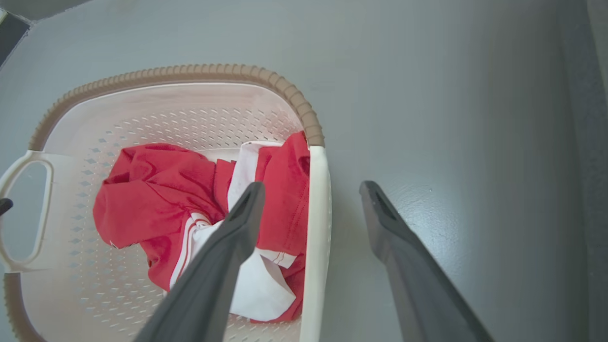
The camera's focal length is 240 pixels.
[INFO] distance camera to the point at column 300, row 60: 32 cm.
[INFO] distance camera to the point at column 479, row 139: 25 cm.
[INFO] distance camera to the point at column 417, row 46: 28 cm.
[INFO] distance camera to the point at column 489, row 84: 25 cm.
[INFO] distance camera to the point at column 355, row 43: 30 cm.
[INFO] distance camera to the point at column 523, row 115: 23 cm.
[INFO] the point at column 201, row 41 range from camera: 36 cm.
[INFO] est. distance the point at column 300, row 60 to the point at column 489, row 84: 22 cm.
